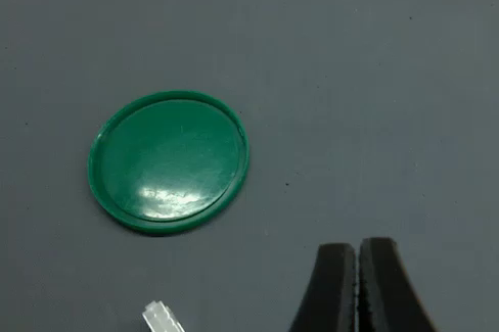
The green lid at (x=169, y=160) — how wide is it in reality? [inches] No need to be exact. ~3 inches
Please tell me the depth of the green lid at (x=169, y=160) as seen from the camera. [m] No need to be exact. ~0.34 meters
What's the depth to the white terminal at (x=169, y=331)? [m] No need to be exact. ~0.28 meters
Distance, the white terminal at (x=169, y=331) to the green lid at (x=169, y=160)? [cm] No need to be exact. ~10 centimeters
